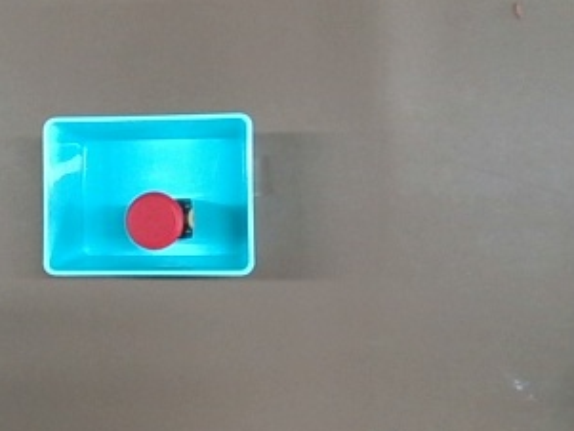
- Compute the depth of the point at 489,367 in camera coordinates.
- 56.4 cm.
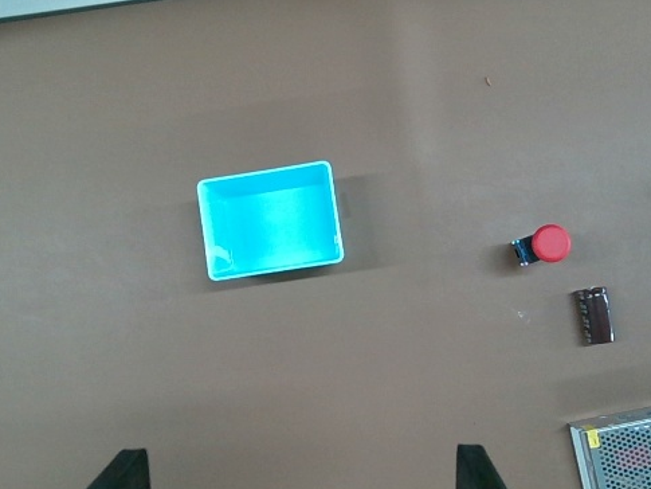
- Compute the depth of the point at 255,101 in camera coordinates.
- 63.1 cm.
